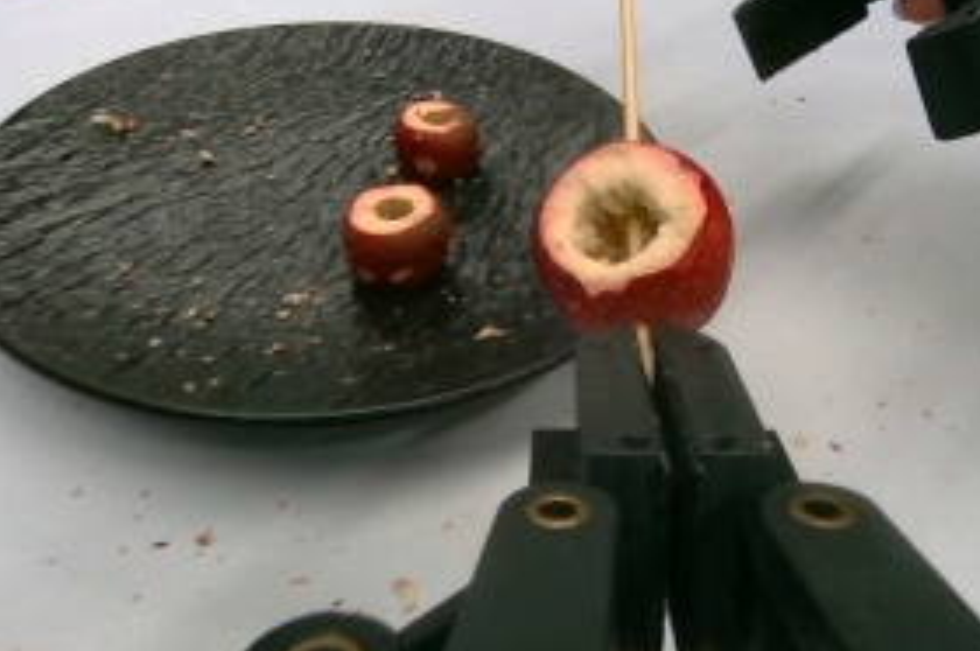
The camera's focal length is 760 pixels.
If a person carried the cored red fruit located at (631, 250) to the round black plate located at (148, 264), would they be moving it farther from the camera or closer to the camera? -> farther
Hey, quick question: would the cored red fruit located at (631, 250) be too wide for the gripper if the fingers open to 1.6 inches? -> No.
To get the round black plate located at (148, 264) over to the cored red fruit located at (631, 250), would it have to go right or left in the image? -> right
